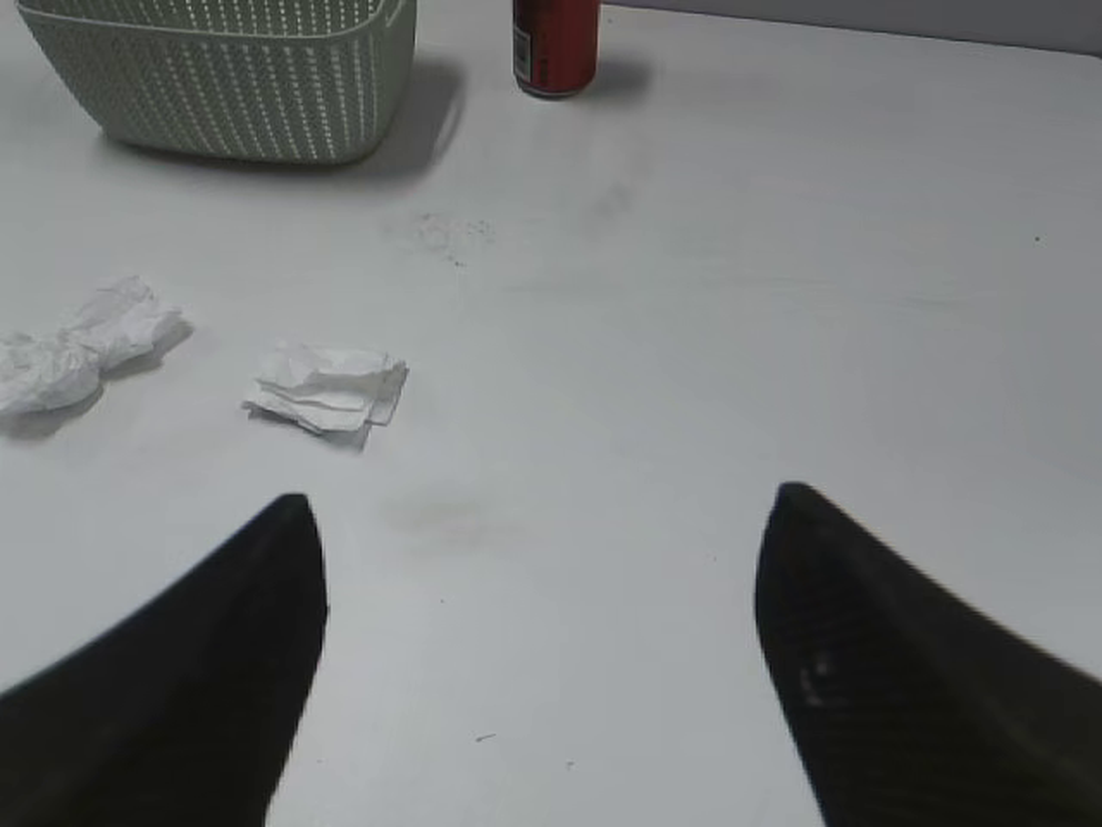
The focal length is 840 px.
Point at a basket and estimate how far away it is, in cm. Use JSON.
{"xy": [226, 78], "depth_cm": 36.9}
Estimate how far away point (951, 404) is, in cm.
32.9
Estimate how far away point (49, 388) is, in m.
0.321
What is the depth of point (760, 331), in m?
0.351
